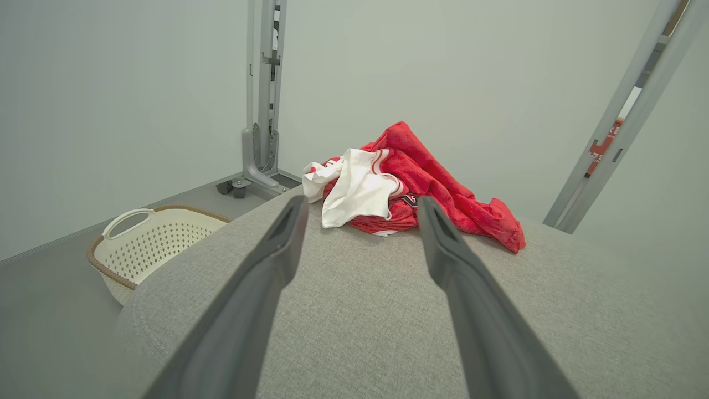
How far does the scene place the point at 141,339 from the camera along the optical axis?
232mm

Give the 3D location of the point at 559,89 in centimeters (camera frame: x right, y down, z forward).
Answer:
(50.3, -24.8, 65.1)

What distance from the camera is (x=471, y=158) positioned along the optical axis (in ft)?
2.61

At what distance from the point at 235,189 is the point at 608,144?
1.13 metres

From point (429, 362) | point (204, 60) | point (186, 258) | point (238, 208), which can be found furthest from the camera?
point (238, 208)

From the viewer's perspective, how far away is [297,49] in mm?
915

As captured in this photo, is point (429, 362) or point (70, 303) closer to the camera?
point (429, 362)

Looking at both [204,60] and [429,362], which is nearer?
[429,362]

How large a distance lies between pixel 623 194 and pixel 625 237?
0.401 feet

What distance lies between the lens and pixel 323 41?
868mm

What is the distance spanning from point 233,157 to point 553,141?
989mm

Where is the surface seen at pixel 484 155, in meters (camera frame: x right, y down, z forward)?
(0.376, -0.099, 0.778)

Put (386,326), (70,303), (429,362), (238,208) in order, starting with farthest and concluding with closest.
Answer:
1. (238,208)
2. (70,303)
3. (386,326)
4. (429,362)

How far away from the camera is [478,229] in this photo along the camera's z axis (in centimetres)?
37.7

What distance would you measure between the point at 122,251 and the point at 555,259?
82.0 centimetres

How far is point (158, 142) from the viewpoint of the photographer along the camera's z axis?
70.8 cm

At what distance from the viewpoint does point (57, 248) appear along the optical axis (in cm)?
66.4

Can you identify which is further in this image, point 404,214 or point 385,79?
point 385,79

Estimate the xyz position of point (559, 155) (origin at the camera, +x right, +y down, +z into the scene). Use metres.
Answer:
(0.537, -0.091, 0.698)

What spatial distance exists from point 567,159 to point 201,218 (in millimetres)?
953

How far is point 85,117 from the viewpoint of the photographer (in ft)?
1.79

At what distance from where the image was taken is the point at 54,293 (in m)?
0.56

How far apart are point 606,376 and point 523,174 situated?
2.025 ft
